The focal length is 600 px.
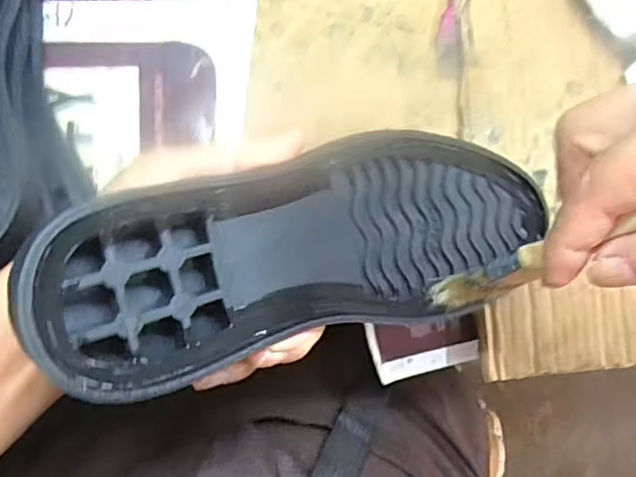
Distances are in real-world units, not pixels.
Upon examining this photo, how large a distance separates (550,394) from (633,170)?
45.74 inches

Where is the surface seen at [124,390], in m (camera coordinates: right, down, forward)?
(-0.061, 0.048, 0.189)

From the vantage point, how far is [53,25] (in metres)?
0.346

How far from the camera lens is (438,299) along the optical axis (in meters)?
0.278

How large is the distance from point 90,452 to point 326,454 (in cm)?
13.4

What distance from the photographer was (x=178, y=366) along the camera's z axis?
201 millimetres

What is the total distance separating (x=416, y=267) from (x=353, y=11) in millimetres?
170

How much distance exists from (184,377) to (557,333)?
0.251 metres

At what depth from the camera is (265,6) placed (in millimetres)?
348

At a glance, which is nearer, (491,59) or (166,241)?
(166,241)

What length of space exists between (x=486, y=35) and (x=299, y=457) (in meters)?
0.268

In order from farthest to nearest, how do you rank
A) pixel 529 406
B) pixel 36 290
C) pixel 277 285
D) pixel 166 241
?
pixel 529 406, pixel 277 285, pixel 166 241, pixel 36 290

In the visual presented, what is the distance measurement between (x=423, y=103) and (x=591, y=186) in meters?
0.188

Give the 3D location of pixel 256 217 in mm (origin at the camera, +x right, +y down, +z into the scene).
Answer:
(-23, -8, 222)

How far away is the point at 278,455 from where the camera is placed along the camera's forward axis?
12.27 inches

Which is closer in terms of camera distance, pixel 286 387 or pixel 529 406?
pixel 286 387

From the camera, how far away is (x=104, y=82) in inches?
13.75

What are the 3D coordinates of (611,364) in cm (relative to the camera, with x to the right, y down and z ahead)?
(17.8, 7.6, 36.6)

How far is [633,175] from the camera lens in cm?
17.9

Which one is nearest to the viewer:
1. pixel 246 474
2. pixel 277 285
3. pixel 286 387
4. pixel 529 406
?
pixel 277 285

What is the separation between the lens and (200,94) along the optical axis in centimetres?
35.2

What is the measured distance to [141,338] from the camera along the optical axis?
207 millimetres
